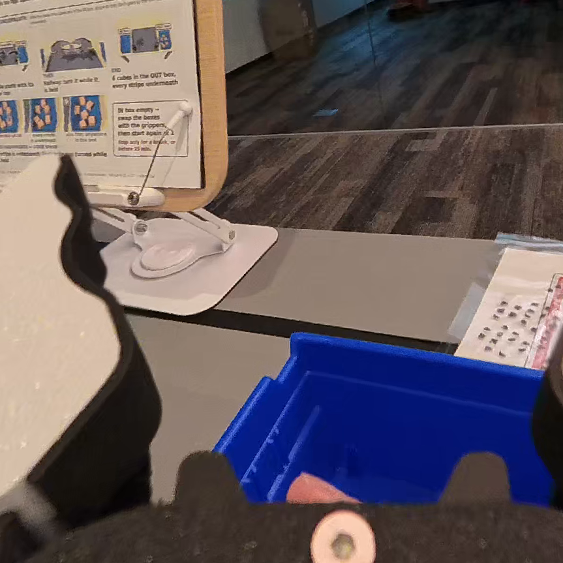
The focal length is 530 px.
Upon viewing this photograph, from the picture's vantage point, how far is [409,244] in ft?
1.824

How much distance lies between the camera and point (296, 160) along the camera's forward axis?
2.831 meters

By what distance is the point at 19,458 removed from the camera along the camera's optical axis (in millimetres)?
68

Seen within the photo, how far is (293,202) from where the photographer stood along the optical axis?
7.821ft

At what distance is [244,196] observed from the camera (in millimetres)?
2576

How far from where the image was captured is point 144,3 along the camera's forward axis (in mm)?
421

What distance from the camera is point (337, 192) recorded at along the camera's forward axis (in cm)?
235.8

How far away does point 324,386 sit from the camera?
1.080ft

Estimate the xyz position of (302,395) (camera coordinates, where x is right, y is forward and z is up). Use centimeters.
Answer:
(1.7, 32.9, -6.2)

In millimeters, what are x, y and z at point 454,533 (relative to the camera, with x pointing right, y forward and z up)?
(17, 54, -23)

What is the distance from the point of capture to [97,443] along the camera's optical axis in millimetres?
72
